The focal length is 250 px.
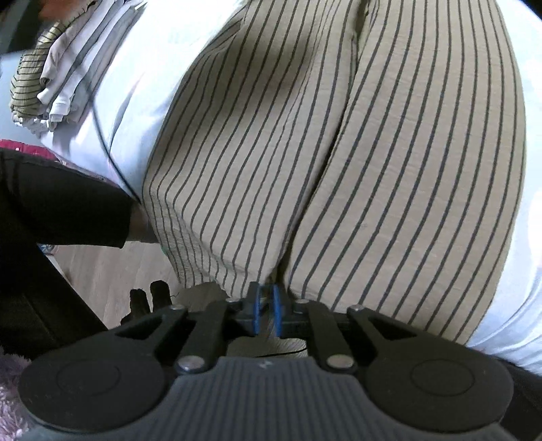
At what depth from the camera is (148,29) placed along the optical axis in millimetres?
313

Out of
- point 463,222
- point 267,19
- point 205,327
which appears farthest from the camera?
point 267,19

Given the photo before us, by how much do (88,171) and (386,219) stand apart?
443 millimetres

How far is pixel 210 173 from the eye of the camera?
211mm

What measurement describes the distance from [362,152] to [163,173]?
18.1cm

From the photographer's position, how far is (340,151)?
170 mm

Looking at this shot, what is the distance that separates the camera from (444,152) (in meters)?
0.139

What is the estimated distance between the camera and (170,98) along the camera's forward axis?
0.244 m

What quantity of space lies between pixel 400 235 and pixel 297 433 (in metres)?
0.147

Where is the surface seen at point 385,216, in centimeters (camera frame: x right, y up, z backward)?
(7.7, 0.9, -15.9)

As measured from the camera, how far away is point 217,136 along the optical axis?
0.690ft

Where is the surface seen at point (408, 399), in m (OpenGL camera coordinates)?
(0.030, -0.037, -0.040)

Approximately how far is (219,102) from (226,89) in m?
0.015

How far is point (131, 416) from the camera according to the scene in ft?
0.114

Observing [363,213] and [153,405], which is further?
[363,213]

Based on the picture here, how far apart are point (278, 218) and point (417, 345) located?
0.140 metres

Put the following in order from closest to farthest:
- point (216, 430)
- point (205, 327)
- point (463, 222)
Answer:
point (216, 430)
point (205, 327)
point (463, 222)

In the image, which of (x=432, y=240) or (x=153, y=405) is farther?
(x=432, y=240)

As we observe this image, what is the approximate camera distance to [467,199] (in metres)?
0.132

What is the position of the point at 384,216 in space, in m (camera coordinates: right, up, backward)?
(0.076, 0.009, -0.159)

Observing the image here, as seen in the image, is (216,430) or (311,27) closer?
(216,430)

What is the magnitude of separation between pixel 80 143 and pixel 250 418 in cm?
49.8

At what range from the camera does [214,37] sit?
21.7 centimetres
